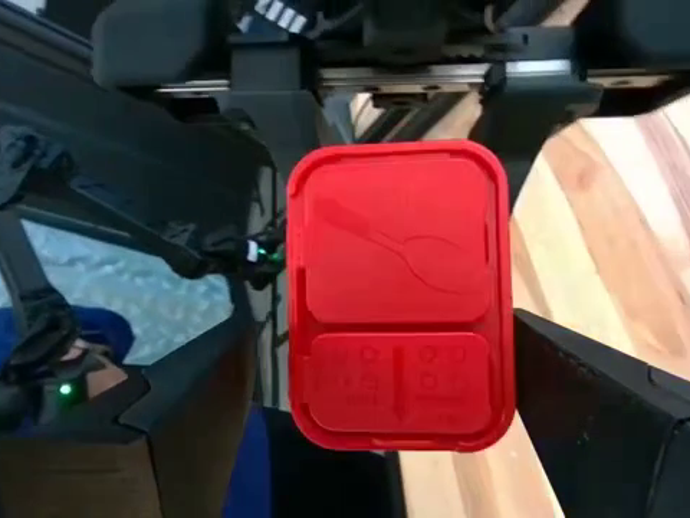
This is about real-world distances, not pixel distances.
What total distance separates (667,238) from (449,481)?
0.245 meters

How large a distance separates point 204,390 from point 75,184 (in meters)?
0.666

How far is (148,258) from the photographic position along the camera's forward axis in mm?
2601

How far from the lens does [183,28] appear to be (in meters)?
0.131

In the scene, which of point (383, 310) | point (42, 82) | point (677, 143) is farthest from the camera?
point (42, 82)

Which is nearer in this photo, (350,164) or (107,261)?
(350,164)

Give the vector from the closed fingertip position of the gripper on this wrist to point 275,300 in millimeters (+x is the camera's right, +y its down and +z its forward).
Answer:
(-403, 211, 2532)

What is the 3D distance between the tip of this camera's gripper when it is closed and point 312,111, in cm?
6.7

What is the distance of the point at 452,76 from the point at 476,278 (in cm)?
8.1

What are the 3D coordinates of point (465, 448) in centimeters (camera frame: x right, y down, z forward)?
(2.4, 3.8, 9.3)

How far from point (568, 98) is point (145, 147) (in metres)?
3.121

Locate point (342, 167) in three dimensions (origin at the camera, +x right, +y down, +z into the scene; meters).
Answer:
(0.000, -0.019, 0.100)

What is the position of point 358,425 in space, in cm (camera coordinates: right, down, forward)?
(0.3, 3.4, 9.6)

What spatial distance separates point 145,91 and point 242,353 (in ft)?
0.307

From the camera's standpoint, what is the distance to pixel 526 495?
328mm

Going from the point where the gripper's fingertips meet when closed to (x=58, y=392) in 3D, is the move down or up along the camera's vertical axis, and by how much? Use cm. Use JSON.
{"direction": "down", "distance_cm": 13.5}

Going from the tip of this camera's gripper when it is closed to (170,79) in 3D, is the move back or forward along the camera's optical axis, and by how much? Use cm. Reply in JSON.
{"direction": "forward", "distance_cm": 2.3}

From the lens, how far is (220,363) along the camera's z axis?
8.1cm

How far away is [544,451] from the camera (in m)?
0.089

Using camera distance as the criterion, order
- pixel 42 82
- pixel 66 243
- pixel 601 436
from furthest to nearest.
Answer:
1. pixel 42 82
2. pixel 66 243
3. pixel 601 436

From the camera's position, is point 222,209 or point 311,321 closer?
point 311,321

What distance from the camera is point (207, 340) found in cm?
8.8

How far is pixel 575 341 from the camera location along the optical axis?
8.6 cm

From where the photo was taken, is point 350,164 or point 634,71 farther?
point 634,71

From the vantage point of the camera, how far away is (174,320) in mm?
2363

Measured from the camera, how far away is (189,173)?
3008mm

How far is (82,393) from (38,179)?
0.274m
